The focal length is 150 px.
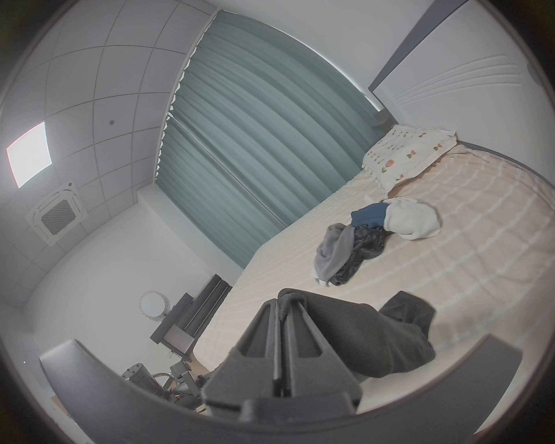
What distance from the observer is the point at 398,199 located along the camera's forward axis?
1.303ft

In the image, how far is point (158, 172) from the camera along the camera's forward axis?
252.8cm

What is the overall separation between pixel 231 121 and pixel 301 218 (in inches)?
55.86

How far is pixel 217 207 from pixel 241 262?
128.3cm

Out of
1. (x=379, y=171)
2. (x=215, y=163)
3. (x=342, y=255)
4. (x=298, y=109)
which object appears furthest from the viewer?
(x=215, y=163)

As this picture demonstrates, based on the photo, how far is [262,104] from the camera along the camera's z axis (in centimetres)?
135.3

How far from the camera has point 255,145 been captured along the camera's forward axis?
1636 millimetres

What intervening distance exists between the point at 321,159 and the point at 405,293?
58.62 inches

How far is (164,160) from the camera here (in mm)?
2280

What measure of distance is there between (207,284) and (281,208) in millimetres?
1995

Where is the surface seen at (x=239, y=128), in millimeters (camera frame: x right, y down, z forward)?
(-447, -1115, 1574)

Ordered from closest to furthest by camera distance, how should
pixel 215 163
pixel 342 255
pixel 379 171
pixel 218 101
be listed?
pixel 342 255 < pixel 379 171 < pixel 218 101 < pixel 215 163

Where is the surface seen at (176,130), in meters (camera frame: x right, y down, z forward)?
(-1.575, -1.433, 1.851)

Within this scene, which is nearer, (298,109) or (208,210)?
(298,109)

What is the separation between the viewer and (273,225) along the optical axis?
220.4 cm

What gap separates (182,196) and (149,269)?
5.093 ft

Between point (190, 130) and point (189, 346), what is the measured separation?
344.1 cm

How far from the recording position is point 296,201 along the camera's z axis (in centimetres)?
186.6

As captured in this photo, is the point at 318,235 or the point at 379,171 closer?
the point at 379,171

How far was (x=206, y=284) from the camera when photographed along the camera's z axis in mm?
2757

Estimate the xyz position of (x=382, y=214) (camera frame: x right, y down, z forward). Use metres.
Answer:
(0.329, -0.023, 0.412)

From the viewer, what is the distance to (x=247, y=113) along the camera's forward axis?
144.6 centimetres

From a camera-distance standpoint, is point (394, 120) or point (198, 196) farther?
point (198, 196)
